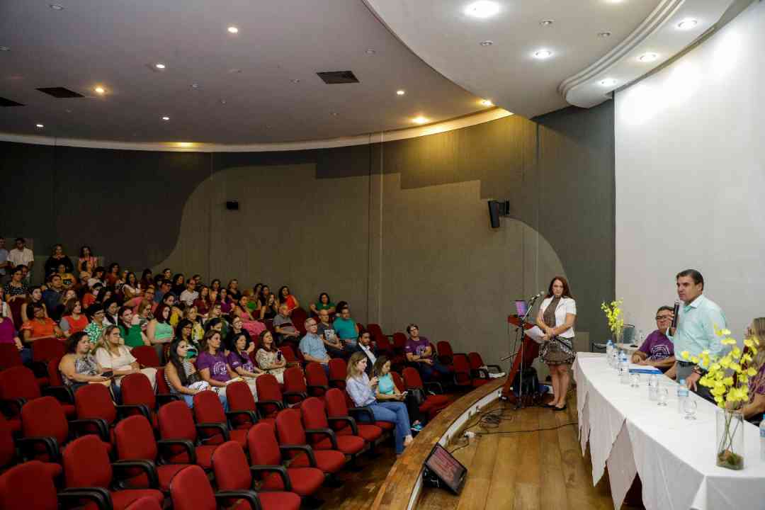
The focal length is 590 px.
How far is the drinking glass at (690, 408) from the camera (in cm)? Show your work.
Opposite edges: (690, 395), (690, 419)
Actual span ≈ 12.4 cm
Span in pixels = 419 - 395 = 24 px
Distance = focal length * actual span / span in pixels = 590 * 12.4 / 24 = 304.8 cm
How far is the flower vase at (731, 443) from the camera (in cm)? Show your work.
Opposite edges: (730, 411), (729, 469)
Actual span ≈ 22.8 cm
Span in pixels = sqrt((730 - 729)^2 + (469 - 411)^2) = 58 px
Distance = focal length * actual span / span in pixels = 590 * 22.8 / 58 = 231.9 cm
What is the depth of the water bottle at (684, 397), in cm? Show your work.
Opposite edges: (682, 380), (684, 414)
Actual span ≈ 17.5 cm
Span in pixels = sqrt((684 - 682)^2 + (414 - 380)^2) = 34 px
Distance = focal length * actual span / span in pixels = 590 * 17.5 / 34 = 303.7 cm
